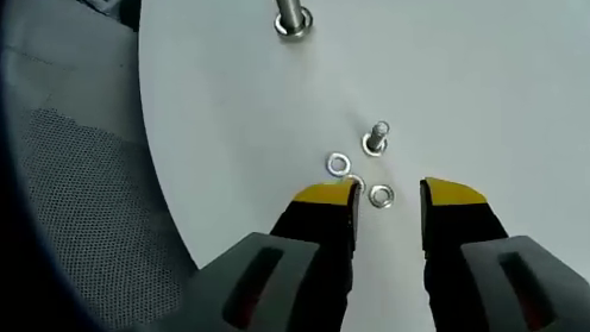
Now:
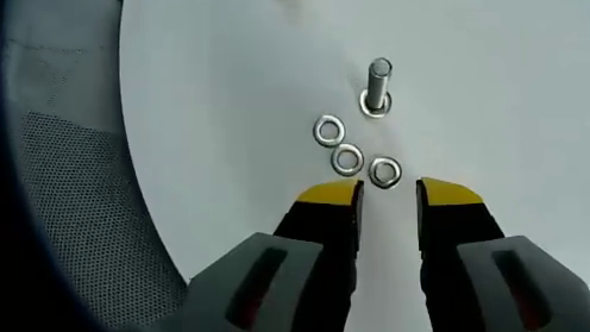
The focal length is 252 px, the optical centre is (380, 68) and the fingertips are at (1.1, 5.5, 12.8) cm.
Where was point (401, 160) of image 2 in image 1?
[395, 188]
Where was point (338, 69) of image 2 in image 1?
[344, 118]
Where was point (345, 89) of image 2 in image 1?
[350, 134]
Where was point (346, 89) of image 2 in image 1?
[351, 134]
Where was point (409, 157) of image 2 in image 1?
[403, 186]
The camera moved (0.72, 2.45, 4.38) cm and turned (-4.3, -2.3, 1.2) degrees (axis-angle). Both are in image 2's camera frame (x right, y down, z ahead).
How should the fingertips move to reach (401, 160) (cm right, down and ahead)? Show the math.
Match in image 1: (395, 188)
Lens distortion: small
Corrected for the turn = (395, 188) rotated by (4.3, 2.3, -1.2) degrees = (407, 165)
Parallax in x = 407 - 401 = 6 px, too small to triangulate
Estimated depth ≈ 14.3 cm
Right of the camera ≈ 1.2 cm
Down from the camera ≈ 5.5 cm
Offset = (right, down, depth) - fingertips = (1.2, 5.5, 14.3) - (1.1, 5.5, 12.8) = (0.1, 0.0, 1.5) cm
Would closing now pinch that exact spot? no
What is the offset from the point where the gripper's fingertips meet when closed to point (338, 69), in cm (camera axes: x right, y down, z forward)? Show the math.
Match in image 1: (344, 118)
Lens distortion: small
Corrected for the turn = (344, 118) rotated by (4.3, 2.3, -1.2) degrees = (355, 99)
Parallax in y = 99 - 69 = 30 px
Pixels from centre = 99 - 68 = 31 px
Depth = (focal length * move down - pixels from centre * move ahead) / parallax = (252 * 2.45 - 31 * 4.38) / 30 = (617.4 - 135.78) / 30 = 481.62 / 30 = 16.1 cm
Right of the camera = (x - centre x) * depth / focal length = (338 - 380) * 16.1 / 252 = -2.7 cm
Down from the camera = (y - centre y) * depth / focal length = (69 - 68) * 16.1 / 252 = 0.1 cm
Offset = (right, down, depth) - fingertips = (-2.7, 0.1, 16.1) - (1.1, 5.5, 12.8) = (-3.8, -5.4, 3.3) cm
Would closing now pinch that exact spot? no
